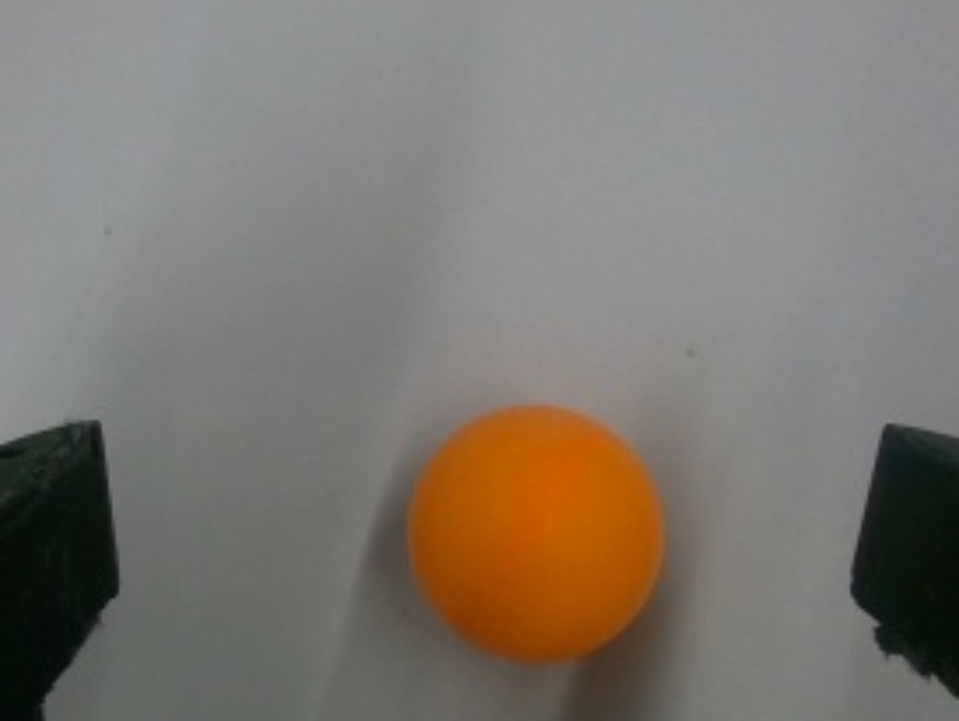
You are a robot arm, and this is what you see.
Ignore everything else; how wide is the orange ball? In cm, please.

3.9

